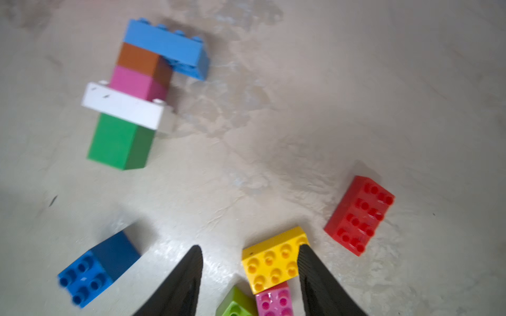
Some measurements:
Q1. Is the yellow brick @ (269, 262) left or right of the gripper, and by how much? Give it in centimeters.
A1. right: 1.7 cm

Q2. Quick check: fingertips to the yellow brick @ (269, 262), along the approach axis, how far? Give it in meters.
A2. 0.043 m

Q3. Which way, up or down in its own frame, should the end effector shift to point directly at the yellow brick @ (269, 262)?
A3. down

